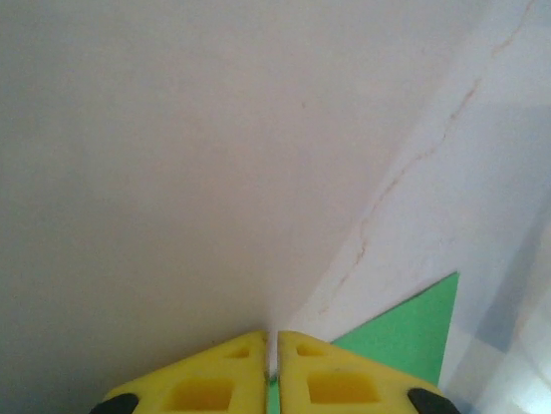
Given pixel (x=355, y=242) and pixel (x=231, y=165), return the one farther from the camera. pixel (x=355, y=242)
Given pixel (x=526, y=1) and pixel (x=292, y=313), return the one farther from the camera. pixel (x=526, y=1)
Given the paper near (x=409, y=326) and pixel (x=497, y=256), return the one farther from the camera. pixel (x=497, y=256)
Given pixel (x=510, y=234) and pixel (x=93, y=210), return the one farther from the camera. pixel (x=510, y=234)
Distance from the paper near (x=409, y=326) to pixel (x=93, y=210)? 0.118 meters
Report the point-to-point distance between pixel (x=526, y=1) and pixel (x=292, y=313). 0.126 meters
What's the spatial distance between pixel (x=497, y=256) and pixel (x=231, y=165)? 0.153 meters
